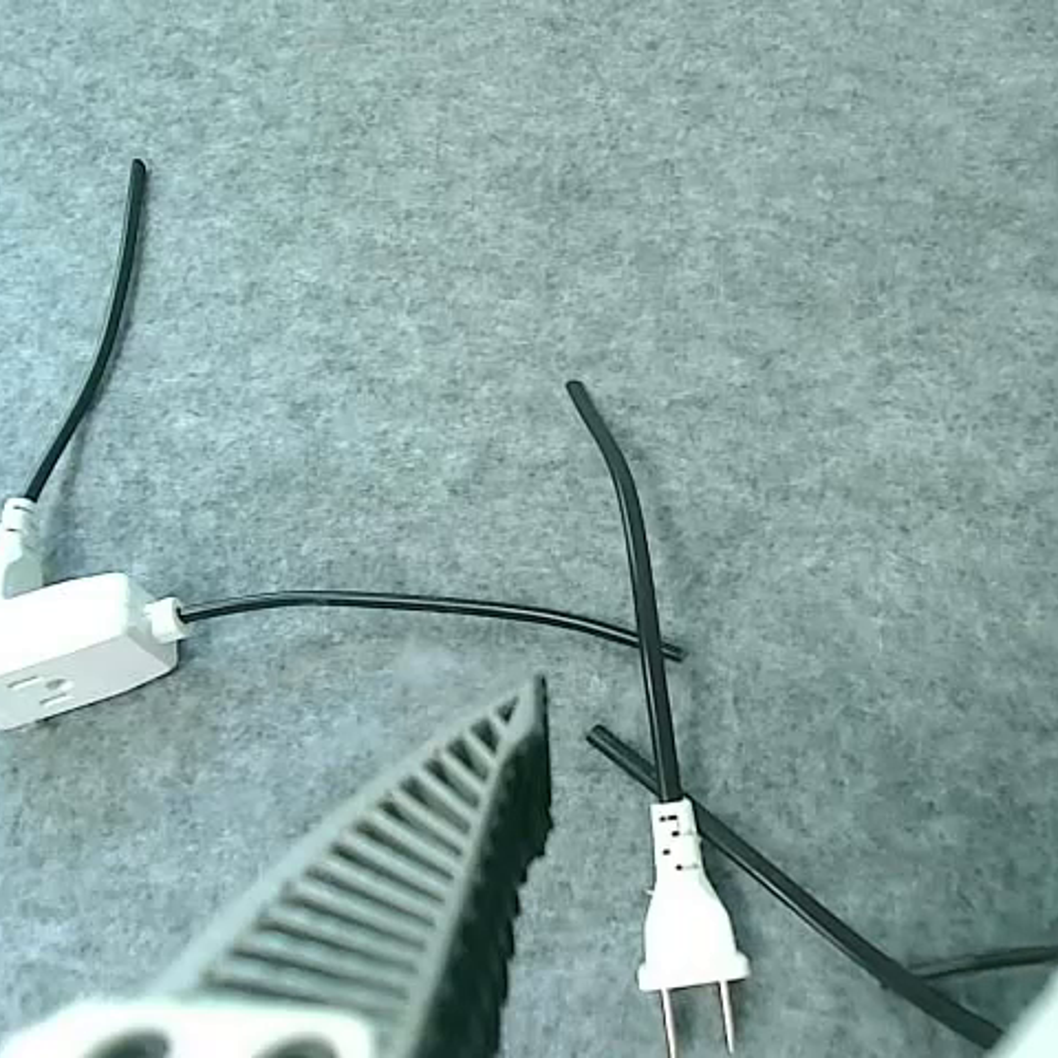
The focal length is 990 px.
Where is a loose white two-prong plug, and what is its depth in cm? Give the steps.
Location: (688, 937)
Endpoints: (645, 945), (728, 914)
Span in the image = √((728 - 645)² + (945 - 914)²) = 89 px
Real span ≈ 1.9 cm
Depth = focal length × real span / span in the image = 990 × 1.9 / 89 = 21.1 cm
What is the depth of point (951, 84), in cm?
31.6
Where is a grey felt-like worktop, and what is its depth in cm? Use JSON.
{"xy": [946, 265], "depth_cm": 29.0}
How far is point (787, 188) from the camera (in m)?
0.30
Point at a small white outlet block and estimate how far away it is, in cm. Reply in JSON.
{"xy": [40, 649], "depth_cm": 23.1}
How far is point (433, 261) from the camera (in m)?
0.30
